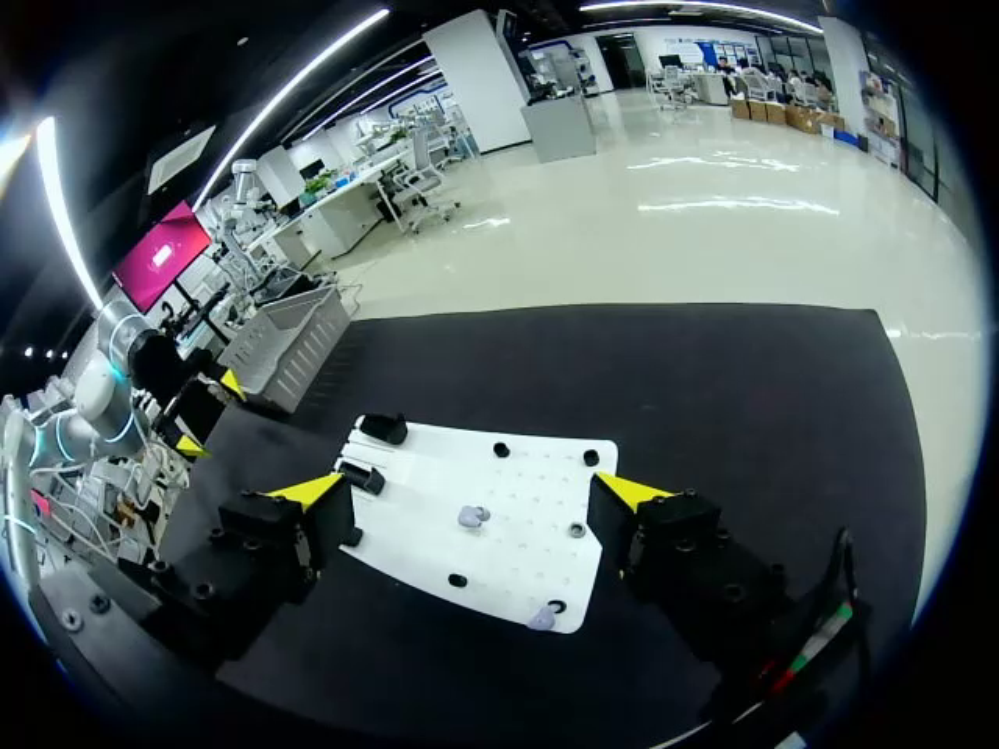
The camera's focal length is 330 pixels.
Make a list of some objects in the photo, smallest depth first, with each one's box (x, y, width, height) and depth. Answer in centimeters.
- gray plastic knob: [526, 605, 30, 25], 17.8 cm
- gray plastic knob: [457, 506, 33, 23], 22.8 cm
- white perforated board: [334, 418, 284, 216], 24.7 cm
- gray plastic basket: [219, 287, 131, 127], 44.5 cm
- white office chair: [393, 126, 67, 108], 281.2 cm
- gray cabinet: [300, 186, 81, 71], 337.7 cm
- white desk: [245, 153, 162, 114], 362.0 cm

